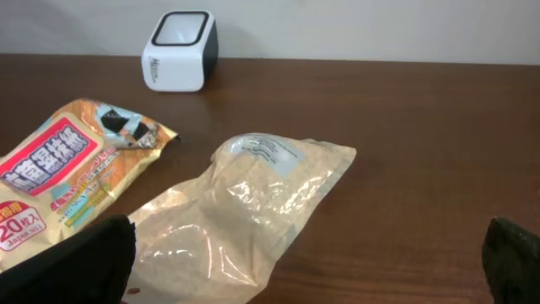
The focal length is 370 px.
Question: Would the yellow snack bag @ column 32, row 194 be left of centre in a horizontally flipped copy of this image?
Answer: No

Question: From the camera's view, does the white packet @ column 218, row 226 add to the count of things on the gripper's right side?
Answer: No

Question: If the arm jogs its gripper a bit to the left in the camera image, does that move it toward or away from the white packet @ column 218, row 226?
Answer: Toward

